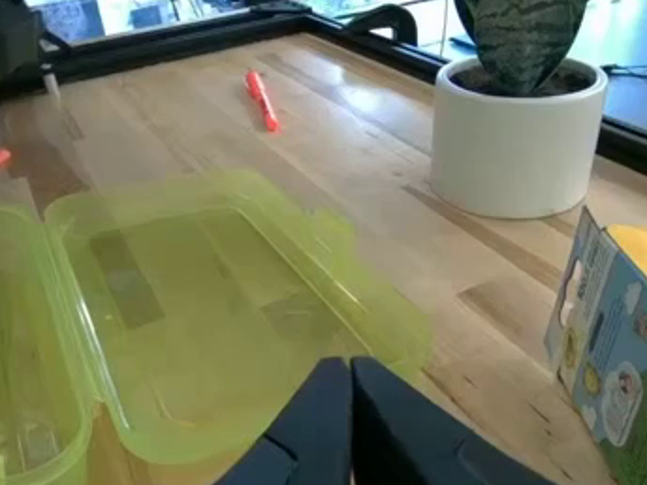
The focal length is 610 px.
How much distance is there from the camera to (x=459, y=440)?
73 mm

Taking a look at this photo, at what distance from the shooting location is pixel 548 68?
35.1cm

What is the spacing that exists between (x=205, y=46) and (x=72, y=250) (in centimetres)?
43.6

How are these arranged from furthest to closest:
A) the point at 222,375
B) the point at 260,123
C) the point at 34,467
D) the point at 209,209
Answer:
the point at 260,123, the point at 209,209, the point at 222,375, the point at 34,467

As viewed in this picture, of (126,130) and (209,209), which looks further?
(126,130)

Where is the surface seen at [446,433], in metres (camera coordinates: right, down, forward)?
(0.015, 0.023, 0.075)

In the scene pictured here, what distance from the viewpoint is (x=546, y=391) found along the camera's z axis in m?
0.259

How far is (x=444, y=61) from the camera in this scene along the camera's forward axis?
59.8 cm

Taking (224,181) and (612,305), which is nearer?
(612,305)

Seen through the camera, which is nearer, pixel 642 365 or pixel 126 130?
pixel 642 365

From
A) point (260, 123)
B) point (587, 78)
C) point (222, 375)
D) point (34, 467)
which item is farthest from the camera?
point (260, 123)

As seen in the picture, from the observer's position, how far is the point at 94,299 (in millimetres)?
324

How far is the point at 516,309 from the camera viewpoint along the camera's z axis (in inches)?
12.04

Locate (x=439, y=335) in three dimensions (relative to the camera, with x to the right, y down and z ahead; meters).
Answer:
(0.054, 0.044, 0.292)

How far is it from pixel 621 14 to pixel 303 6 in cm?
351.3

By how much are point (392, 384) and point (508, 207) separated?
0.300 metres

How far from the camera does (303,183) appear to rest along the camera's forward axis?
433mm

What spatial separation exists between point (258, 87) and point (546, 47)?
12.29 inches

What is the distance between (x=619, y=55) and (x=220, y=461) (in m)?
3.352

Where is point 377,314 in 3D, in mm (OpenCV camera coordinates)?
(26, 36, 306)

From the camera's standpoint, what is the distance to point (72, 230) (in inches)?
14.90

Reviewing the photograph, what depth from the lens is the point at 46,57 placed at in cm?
66.6

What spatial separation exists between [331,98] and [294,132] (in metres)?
0.079
